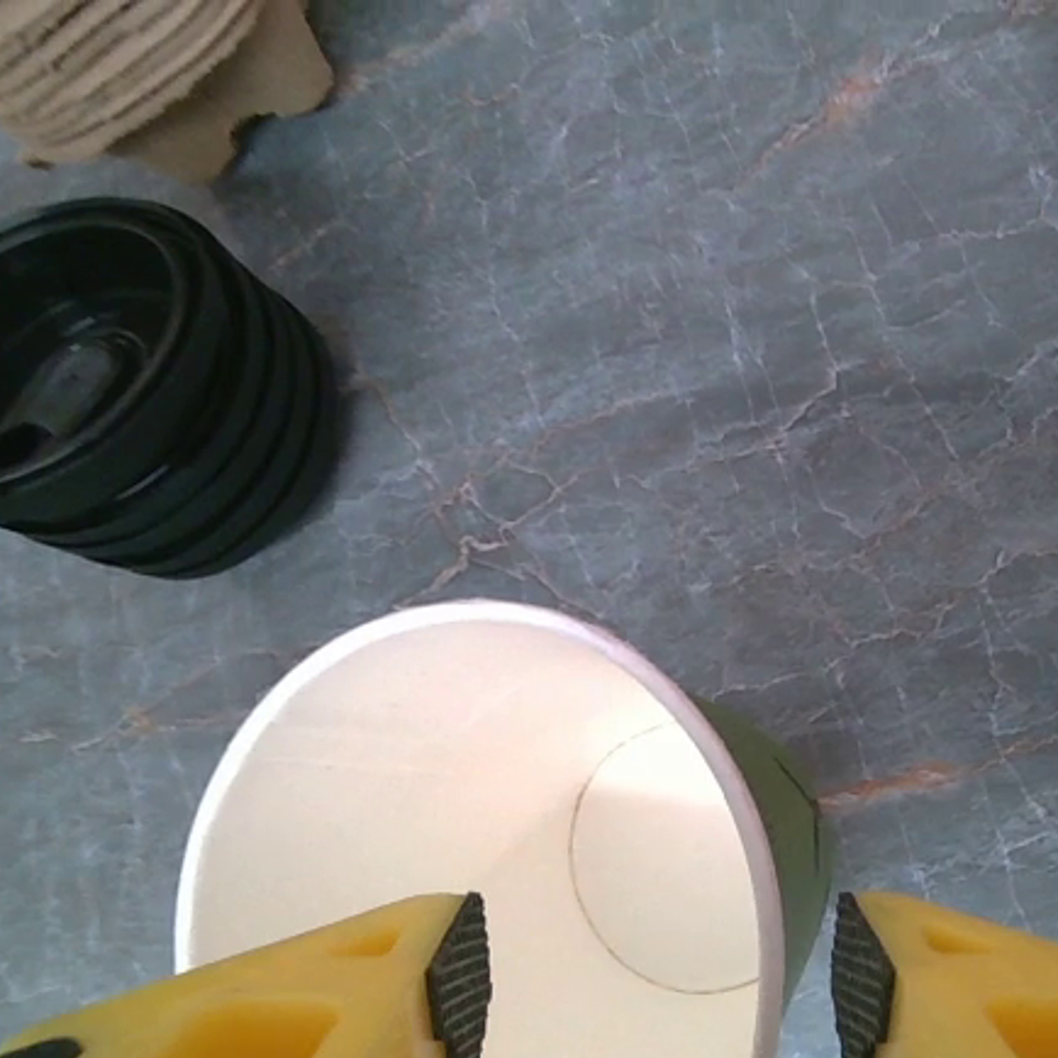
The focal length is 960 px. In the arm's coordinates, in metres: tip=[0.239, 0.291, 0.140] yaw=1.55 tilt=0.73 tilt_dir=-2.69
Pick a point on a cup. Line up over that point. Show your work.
Cup: at (496, 749)
Spot straight below the gripper: (877, 831)
Error right in the image ≈ -0.062 m
Error up in the image ≈ 0.019 m
Image right, in the arm's axes = (cos(yaw), sin(yaw)) = (cos(1.55), sin(1.55)) = (0.021, 1.000)
Image up, in the arm's axes = (-sin(yaw), cos(yaw)) = (-1.000, 0.021)
Move = error right · image right + error up · image up = -0.062 · (0.021, 1.000) + 0.019 · (-1.000, 0.021) = (-0.020, -0.062) m
Target = tip + move = (0.239, 0.291) + (-0.020, -0.062) = (0.219, 0.229) m
Distance to move = √((-0.020)² + (-0.062)²) = 0.065 m
Lined up before the move (within 0.02 m)? 0.065 ≥ 0.02, so no
